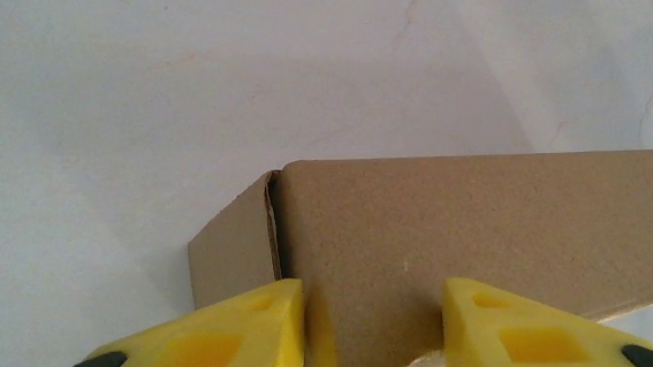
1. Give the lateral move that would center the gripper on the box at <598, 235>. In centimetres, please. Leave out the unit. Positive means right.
+6.8
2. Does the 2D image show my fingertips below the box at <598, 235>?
yes
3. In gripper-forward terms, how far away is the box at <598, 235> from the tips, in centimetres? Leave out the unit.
3.9
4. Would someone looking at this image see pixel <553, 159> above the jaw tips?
yes
